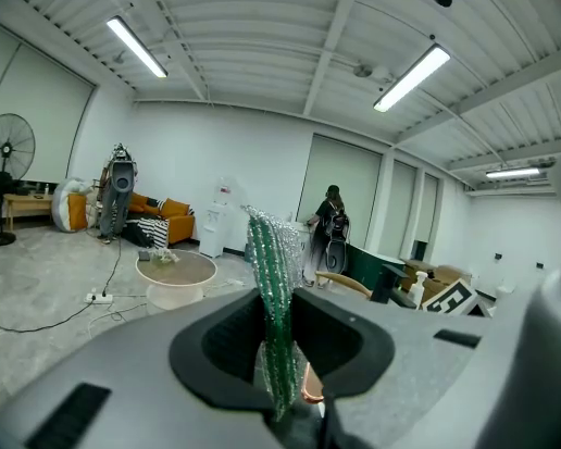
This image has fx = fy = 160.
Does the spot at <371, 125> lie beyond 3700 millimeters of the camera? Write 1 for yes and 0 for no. 0
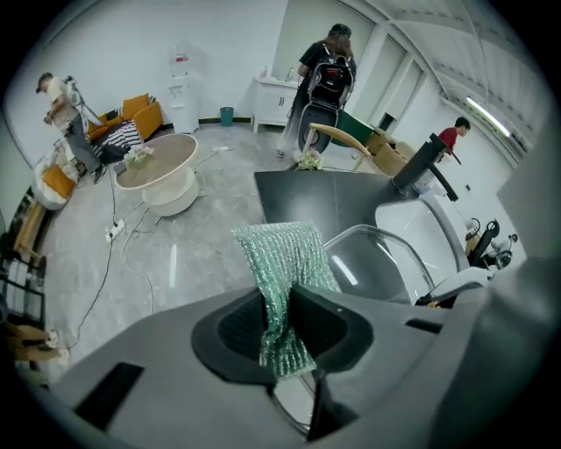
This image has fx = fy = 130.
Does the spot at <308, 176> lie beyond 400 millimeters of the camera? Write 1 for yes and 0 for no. 0
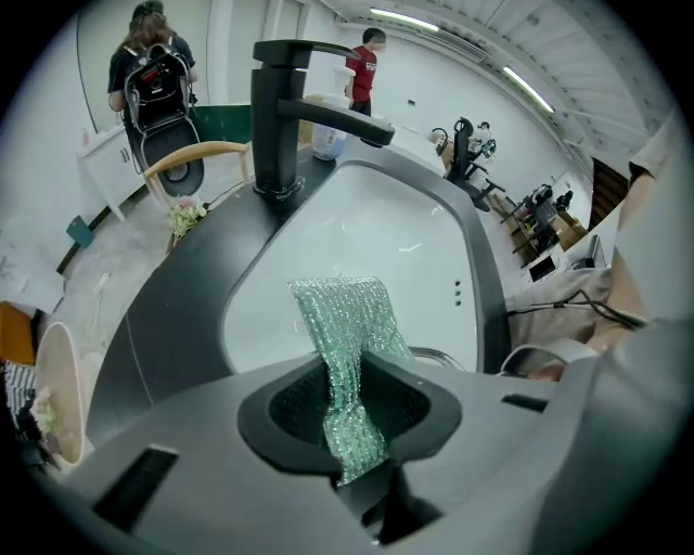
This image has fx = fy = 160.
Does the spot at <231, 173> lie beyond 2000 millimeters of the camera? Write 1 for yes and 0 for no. 0
